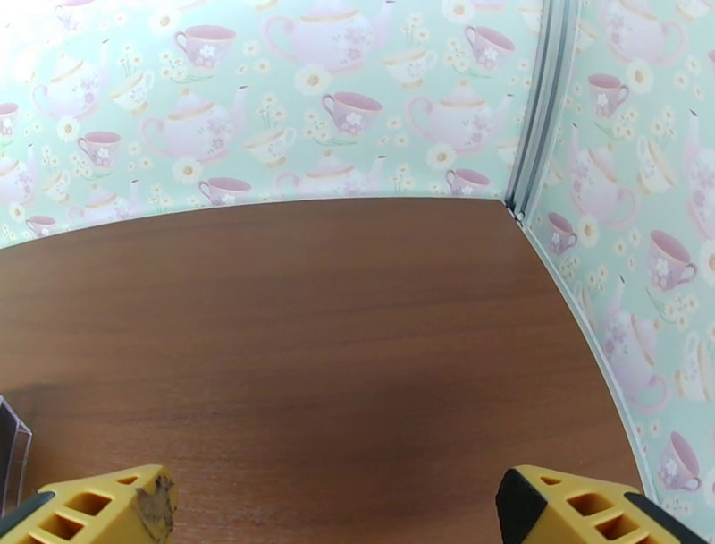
Along the viewing direction, how far away is the spot at (86,73) (inches)? Number only.

11.4

Let me know the depth of the spot at (480,344). (Unit: inches) Number only.

12.1

What's the depth to the spot at (366,420) (inches)? Number only.

10.0

Which of the spot at (209,504) and the spot at (466,362) is at the front, depth-wise?

spot at (209,504)

delta depth the spot at (69,223) vs the spot at (412,425) (inches)? Number only.

6.9

I want to know how far the spot at (209,504) is from the spot at (86,73). (Unit: inches) Number only.

18.4

From the spot at (466,362), how far is the spot at (69,223) (inches)? Number only.

22.1

